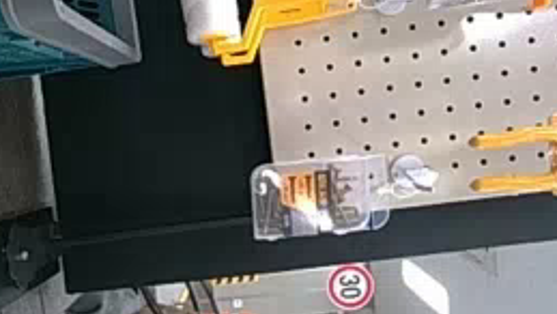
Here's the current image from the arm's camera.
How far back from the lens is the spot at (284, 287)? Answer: About 470.9 cm.
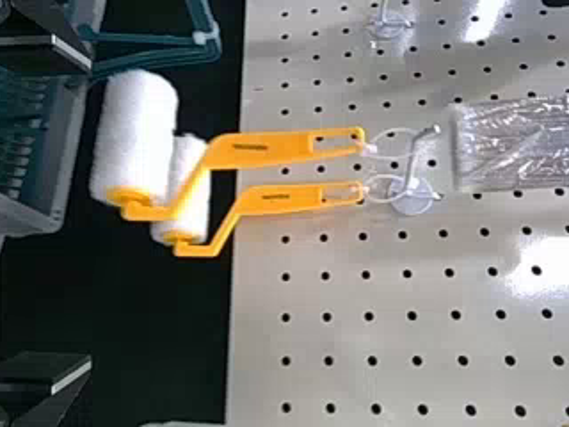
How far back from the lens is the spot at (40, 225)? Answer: About 24.7 cm.
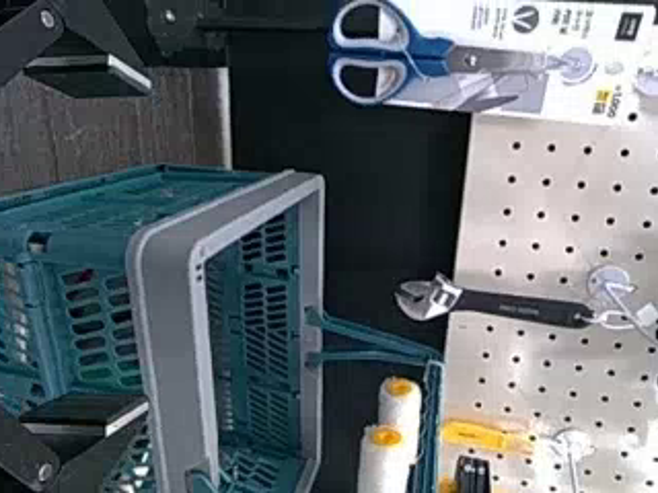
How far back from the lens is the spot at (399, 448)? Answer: About 41.1 cm.
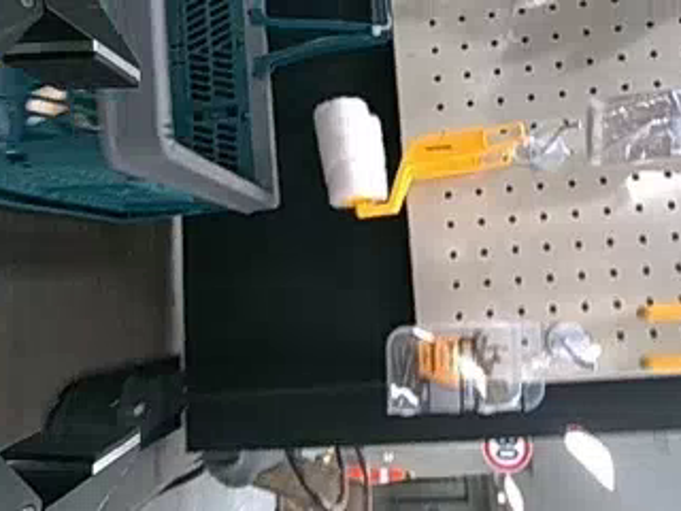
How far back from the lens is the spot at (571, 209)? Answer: About 42.3 cm.
